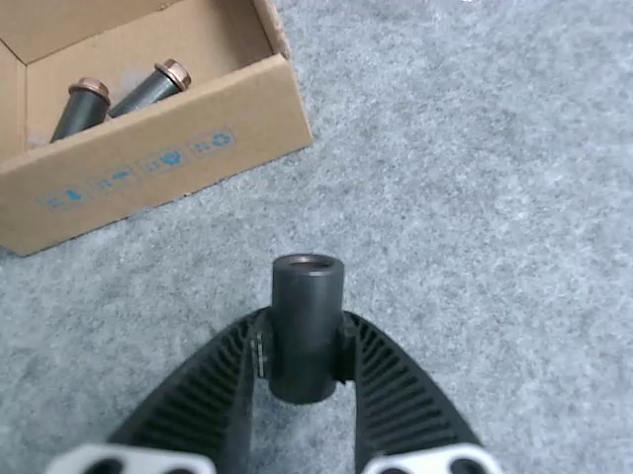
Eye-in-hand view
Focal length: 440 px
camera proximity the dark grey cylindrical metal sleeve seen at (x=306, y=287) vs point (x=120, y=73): The dark grey cylindrical metal sleeve seen at (x=306, y=287).
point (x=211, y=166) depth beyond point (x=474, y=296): 3.7 cm.
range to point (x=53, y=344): 18.7 cm.
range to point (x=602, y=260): 16.2 cm.
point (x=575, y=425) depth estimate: 14.2 cm.
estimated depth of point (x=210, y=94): 17.0 cm.
